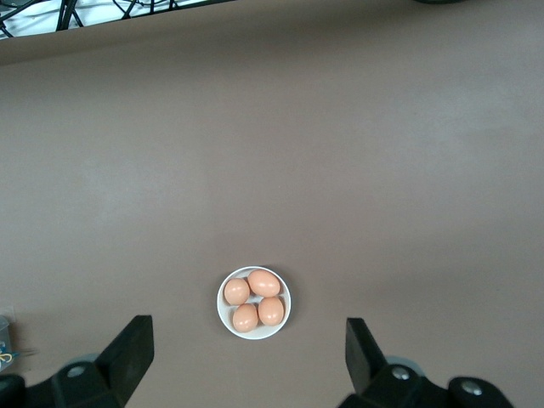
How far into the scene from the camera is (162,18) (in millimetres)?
572

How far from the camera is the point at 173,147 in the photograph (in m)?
0.575

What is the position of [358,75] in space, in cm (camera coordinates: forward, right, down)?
(56.9, 14.6, -22.6)

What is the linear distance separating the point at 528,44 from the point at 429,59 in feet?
0.561

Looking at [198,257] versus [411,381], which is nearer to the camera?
[411,381]

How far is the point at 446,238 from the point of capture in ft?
1.878

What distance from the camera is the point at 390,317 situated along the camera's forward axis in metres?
0.575

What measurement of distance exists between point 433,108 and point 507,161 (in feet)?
0.525

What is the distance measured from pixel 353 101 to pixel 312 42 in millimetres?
124

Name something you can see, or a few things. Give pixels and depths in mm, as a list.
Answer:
- bowl (254, 303): 557 mm

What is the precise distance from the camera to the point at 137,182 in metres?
0.576

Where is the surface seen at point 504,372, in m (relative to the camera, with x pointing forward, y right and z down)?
(0.574, 0.406, 0.295)

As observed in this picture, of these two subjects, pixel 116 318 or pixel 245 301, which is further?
pixel 116 318

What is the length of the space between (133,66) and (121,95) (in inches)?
2.14

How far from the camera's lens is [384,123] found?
0.570 m

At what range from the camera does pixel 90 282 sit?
580mm

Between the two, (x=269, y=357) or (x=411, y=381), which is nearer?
(x=411, y=381)

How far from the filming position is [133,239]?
22.76 inches
